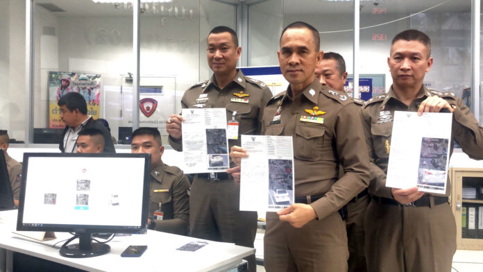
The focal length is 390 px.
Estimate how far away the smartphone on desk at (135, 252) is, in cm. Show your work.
Edges: (120, 255), (147, 246)
Physical size: about 12.6 cm
Apparent size = sqrt((147 - 120)^2 + (255 - 246)^2) = 28 px
Depth = focal length * physical size / apparent size = 390 * 12.6 / 28 = 175.5 cm
